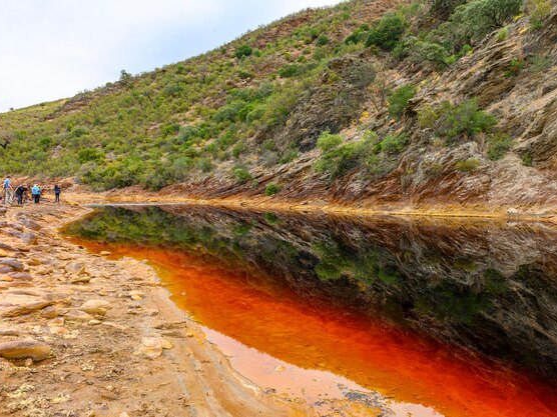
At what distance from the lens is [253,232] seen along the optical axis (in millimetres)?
20859

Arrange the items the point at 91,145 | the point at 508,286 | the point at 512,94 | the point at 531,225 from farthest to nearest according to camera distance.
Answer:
the point at 91,145, the point at 512,94, the point at 531,225, the point at 508,286

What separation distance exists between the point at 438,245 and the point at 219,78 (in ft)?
234

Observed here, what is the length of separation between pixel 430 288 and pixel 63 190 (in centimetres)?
5929

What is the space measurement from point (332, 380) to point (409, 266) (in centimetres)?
759

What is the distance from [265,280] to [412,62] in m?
41.0

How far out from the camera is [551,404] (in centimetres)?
501

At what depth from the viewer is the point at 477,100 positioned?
98.8ft

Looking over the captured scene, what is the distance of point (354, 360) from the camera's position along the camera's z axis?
20.9ft

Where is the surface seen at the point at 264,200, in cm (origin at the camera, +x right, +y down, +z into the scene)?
(-151, -88, 4147)

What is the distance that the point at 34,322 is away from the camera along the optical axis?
5.81 meters

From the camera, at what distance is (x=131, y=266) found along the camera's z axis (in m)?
12.3

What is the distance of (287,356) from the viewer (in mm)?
6445

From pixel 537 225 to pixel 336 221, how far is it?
11.2 meters

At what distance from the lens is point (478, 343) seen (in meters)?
6.80

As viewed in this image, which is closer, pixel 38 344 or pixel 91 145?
pixel 38 344

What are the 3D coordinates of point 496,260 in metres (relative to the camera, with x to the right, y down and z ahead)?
(6.96, 1.67, 12.30)

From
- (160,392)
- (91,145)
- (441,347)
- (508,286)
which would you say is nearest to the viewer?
(160,392)

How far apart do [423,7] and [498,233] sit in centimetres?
4541

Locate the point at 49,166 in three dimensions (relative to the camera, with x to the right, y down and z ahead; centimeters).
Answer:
(-3830, -704, 6207)

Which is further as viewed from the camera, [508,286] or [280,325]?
[508,286]

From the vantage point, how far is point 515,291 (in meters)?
9.36

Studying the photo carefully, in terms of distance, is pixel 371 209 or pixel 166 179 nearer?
pixel 371 209
